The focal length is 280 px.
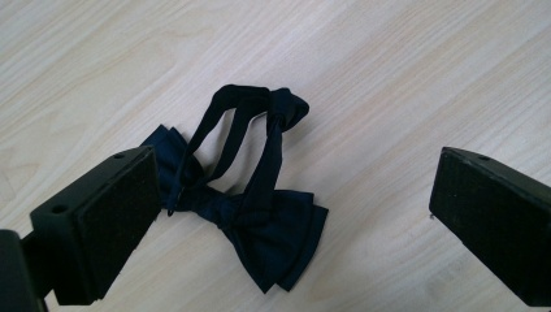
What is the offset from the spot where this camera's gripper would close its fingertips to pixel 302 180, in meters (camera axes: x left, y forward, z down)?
(-0.005, 0.048, 0.011)

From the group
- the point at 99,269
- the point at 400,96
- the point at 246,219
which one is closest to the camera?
the point at 99,269

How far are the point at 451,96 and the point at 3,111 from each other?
288 mm

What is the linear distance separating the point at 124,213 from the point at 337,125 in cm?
12.0

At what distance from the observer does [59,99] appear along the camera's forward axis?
18.9cm

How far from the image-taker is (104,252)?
0.214 feet

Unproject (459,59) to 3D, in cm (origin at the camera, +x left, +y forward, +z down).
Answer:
(-10.3, 15.6, -5.4)

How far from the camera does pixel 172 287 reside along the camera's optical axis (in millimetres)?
162

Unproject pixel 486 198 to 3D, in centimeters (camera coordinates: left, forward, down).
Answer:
(-5.5, 7.3, 1.1)

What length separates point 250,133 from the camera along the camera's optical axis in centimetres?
16.8

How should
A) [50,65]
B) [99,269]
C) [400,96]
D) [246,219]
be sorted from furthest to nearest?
[50,65]
[400,96]
[246,219]
[99,269]

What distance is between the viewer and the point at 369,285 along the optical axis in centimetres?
14.7

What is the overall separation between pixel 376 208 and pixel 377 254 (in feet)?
0.078

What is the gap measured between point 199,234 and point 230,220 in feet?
0.105

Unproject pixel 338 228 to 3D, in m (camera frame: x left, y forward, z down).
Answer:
(-0.034, 0.153, 0.039)

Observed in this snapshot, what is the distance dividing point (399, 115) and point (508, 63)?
0.065 m

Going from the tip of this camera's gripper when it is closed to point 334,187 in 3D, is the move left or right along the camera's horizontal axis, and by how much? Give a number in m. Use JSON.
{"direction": "right", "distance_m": 0.023}

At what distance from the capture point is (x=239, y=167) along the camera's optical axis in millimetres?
166

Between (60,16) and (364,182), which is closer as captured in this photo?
(364,182)

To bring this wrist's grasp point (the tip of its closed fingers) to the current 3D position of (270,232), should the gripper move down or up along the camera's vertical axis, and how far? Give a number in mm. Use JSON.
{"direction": "down", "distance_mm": 37}

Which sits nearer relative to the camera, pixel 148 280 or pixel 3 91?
pixel 148 280

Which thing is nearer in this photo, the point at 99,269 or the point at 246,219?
the point at 99,269

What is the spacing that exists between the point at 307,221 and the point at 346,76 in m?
0.086

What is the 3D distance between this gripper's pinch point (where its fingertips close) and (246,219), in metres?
0.046

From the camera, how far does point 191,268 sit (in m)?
0.162

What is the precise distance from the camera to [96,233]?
6.3 cm

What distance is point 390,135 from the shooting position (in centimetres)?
15.6
